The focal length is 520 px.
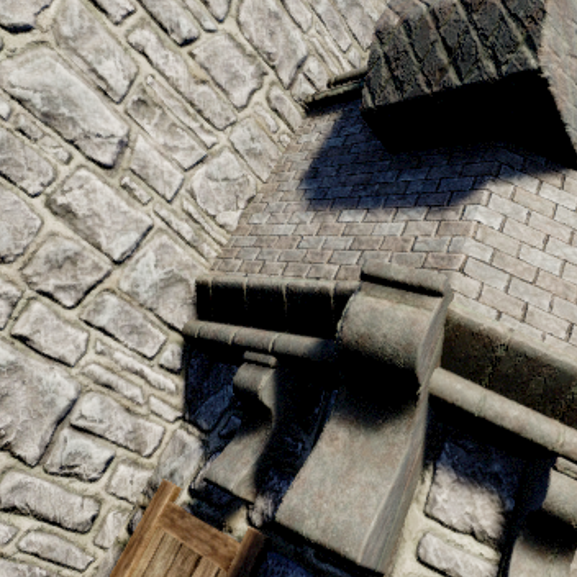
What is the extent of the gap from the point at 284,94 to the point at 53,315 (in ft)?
9.07

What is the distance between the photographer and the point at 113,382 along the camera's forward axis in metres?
4.06

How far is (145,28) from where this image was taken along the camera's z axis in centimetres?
404

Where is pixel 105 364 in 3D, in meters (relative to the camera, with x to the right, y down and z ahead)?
(-1.26, 0.52, 4.02)

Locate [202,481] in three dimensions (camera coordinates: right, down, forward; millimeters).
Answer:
(-563, 1326, 3879)

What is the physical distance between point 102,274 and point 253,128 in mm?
1823

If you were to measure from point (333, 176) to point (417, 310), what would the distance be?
1876mm

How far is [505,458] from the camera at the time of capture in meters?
2.97

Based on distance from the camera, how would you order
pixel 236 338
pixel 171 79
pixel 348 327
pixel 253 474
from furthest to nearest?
1. pixel 171 79
2. pixel 236 338
3. pixel 253 474
4. pixel 348 327

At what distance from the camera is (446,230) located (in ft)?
10.1

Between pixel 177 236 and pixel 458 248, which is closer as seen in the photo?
pixel 458 248

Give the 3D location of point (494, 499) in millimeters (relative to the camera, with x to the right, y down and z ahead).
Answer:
(1172, 1181, 2898)

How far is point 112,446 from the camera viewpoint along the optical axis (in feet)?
13.4

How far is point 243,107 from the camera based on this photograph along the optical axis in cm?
464

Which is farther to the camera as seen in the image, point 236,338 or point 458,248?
point 236,338

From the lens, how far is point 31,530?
3.79 meters

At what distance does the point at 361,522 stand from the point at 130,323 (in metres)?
2.36

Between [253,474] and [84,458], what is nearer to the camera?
[253,474]

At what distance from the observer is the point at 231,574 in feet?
10.4

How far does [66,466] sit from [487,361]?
9.52ft

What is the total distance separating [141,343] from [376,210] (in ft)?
6.64

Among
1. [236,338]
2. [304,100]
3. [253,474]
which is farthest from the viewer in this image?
[304,100]

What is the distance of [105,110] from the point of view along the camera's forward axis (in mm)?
3899
